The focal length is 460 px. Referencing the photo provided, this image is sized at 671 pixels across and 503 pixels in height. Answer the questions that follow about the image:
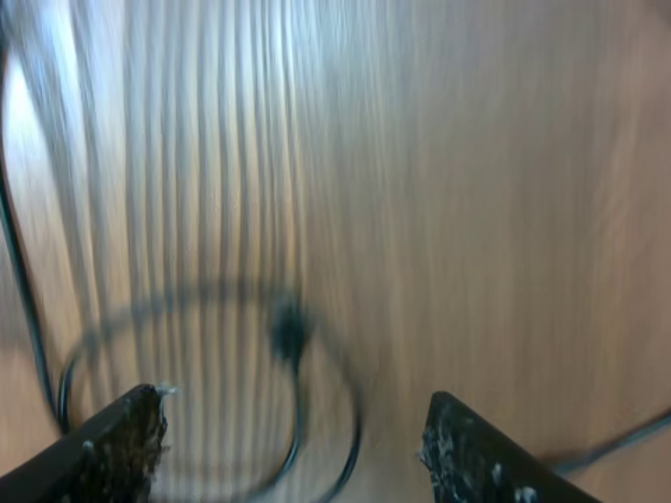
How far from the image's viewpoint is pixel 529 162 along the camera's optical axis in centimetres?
19.7

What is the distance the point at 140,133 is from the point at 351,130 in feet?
0.273

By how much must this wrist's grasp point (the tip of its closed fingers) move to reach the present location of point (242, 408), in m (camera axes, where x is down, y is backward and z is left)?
(0.036, -0.102, 0.032)

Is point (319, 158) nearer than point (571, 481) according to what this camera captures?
Yes

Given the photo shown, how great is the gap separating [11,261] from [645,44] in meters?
0.273

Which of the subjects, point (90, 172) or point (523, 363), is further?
point (523, 363)

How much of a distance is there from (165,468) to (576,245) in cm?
20.8

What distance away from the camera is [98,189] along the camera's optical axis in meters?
0.172

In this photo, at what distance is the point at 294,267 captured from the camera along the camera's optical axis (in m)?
0.190

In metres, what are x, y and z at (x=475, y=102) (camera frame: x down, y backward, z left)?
(-0.060, -0.189, -0.057)

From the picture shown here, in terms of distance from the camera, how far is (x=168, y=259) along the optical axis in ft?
0.593

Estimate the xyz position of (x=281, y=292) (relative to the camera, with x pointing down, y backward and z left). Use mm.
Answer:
(17, -191, 23)

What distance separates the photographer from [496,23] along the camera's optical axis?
7.26 inches

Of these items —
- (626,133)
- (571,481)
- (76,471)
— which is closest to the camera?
(76,471)

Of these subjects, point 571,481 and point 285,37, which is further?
point 571,481

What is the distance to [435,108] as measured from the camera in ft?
0.613

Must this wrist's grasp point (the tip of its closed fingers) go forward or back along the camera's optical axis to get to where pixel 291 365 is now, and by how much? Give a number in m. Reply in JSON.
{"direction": "forward", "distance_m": 0.102}

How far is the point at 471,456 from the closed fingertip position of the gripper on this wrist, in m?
0.036

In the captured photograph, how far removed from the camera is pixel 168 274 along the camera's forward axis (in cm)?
18.2

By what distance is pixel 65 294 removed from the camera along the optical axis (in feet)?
0.580

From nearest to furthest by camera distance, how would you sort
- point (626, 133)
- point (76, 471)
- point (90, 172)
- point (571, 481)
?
point (76, 471) < point (90, 172) < point (626, 133) < point (571, 481)

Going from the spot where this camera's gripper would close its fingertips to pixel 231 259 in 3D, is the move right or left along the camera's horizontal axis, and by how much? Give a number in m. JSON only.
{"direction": "left", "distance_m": 0.034}

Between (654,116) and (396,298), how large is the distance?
13.3cm

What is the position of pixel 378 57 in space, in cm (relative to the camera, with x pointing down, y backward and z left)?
(-7.6, -18.0, -1.6)

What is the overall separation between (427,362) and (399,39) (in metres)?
0.136

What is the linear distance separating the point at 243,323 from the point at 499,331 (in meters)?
0.114

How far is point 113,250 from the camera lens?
177 mm
